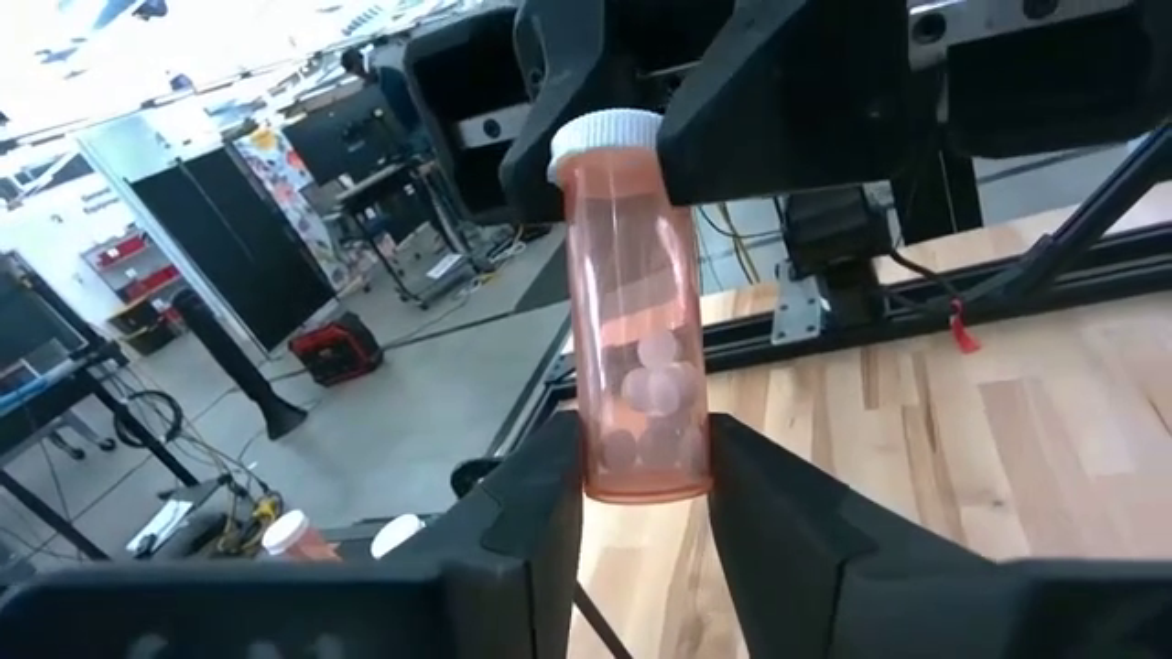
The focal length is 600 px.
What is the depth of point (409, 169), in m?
4.231
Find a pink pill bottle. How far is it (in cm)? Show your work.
Location: (636, 321)
Opposite edges: (610, 108), (656, 499)
Size in pixels = √((656 − 610)² + (499 − 108)²) = 394 px
True size ≈ 6.6 cm
Distance = focal length × true size ÷ size in pixels = 600 × 6.6 ÷ 394 = 10.1 cm
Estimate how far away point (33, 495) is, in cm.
255.4
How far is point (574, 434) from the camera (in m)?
0.095
